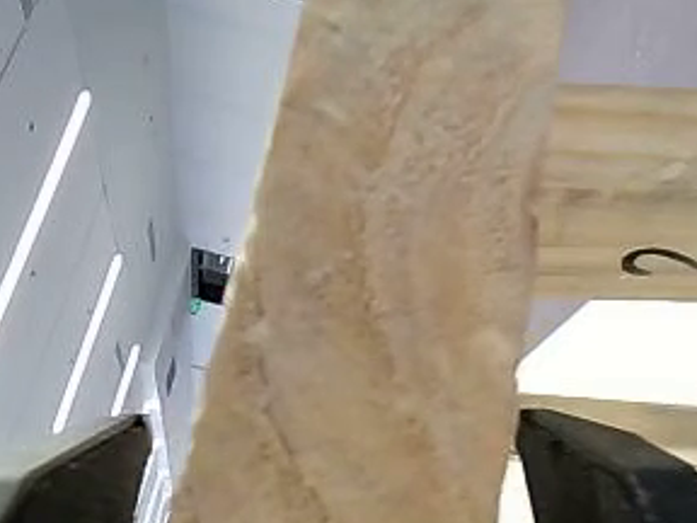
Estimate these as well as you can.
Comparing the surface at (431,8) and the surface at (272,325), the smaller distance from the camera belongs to the surface at (272,325).
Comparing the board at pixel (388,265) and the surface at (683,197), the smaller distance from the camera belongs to the board at pixel (388,265).
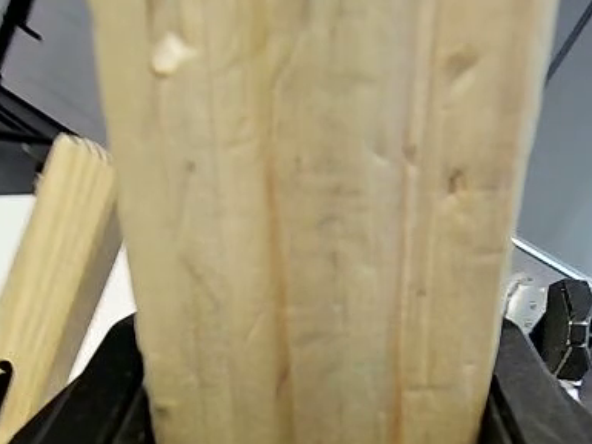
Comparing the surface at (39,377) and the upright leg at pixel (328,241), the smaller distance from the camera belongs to the upright leg at pixel (328,241).
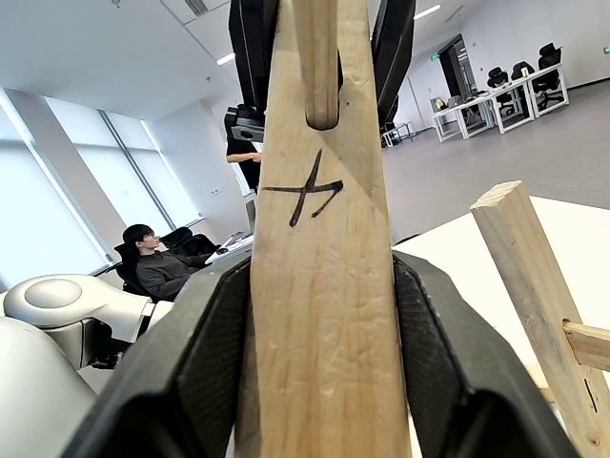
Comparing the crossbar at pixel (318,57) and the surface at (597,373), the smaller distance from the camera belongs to the crossbar at pixel (318,57).
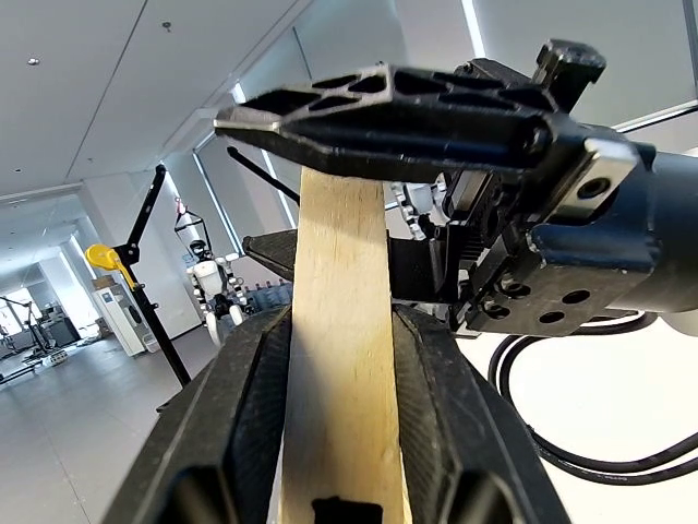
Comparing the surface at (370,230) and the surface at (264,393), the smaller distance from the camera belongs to the surface at (264,393).
